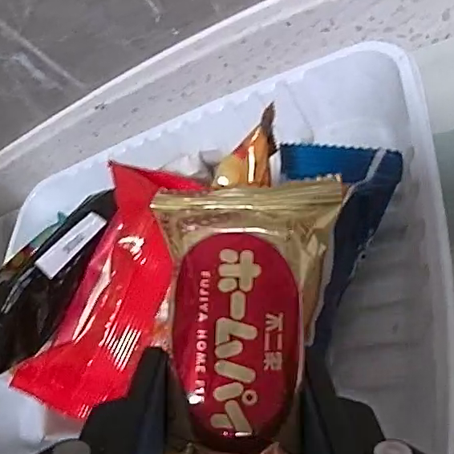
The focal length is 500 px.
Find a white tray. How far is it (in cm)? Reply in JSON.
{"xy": [394, 355], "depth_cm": 16.6}
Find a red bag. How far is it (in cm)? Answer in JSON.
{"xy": [87, 366], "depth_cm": 18.3}
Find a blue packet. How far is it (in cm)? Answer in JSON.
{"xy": [371, 175], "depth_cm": 17.7}
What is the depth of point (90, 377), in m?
0.184
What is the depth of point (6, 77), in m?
0.272
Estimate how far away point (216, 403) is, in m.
0.096
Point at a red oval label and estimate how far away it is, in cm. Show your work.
Position in the image: (237, 319)
Edge pixels: (237, 233), (237, 450)
Apparent span = 450 - 233 = 217 px
Real span ≈ 4.6 cm
Distance = focal length × real span / apparent span = 500 × 4.6 / 217 = 10.6 cm
